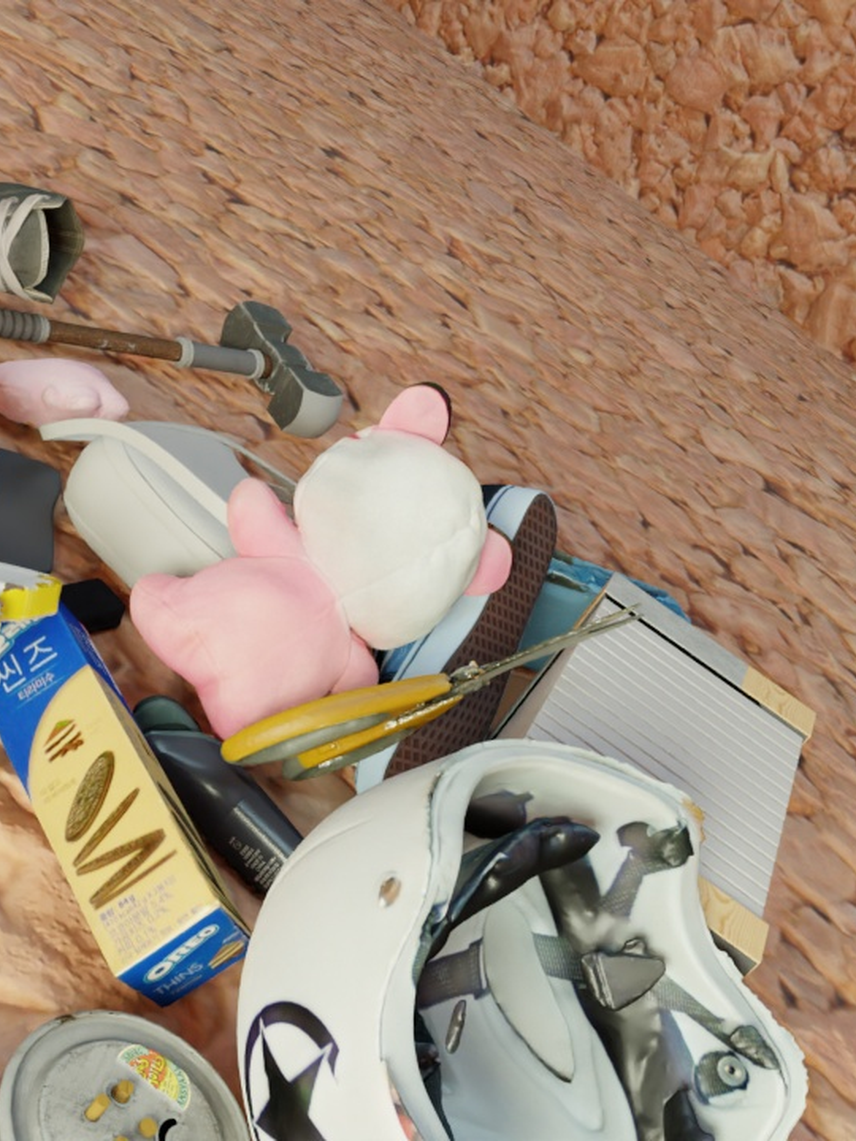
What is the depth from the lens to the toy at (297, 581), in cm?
79.5
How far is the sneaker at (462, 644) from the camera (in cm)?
89.6
